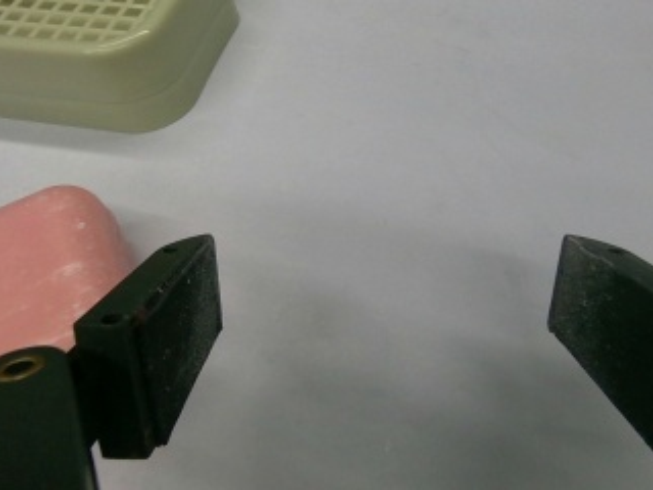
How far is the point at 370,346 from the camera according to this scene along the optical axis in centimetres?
11.9

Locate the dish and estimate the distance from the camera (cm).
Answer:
(78, 56), 14.3 cm

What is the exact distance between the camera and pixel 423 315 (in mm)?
122

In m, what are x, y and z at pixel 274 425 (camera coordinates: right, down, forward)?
(-0.013, 0.045, 0.112)

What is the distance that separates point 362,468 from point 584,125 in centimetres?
13.3

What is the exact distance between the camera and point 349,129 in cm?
15.8

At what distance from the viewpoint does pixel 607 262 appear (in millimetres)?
76

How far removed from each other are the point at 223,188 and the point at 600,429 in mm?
128

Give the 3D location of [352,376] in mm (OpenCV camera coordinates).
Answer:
(7, 34, 116)

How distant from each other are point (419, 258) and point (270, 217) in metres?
0.049

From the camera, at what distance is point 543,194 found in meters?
0.138

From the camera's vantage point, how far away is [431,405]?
0.362 feet

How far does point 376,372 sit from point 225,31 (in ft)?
0.497

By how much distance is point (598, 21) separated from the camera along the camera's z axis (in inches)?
6.96

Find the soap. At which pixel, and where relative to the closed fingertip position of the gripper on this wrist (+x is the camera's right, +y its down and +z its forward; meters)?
(3, 297), offset (-0.087, 0.005, -0.009)

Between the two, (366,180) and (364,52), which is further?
(364,52)

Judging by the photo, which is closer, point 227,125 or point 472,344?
point 472,344

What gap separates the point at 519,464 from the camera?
10.2 centimetres

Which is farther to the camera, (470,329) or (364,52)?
(364,52)
